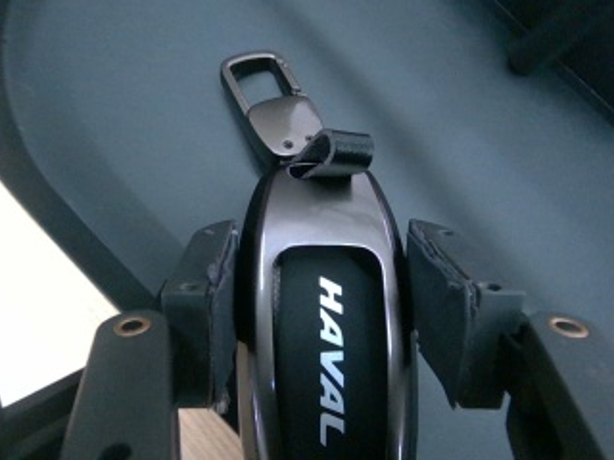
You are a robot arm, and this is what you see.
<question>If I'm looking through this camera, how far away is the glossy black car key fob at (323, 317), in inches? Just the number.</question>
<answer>3.3</answer>
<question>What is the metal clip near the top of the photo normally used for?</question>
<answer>Attaching things to a loop or ring</answer>
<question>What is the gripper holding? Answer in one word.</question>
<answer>Fob</answer>
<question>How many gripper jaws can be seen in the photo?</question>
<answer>Two gripper jaws can be seen.</answer>
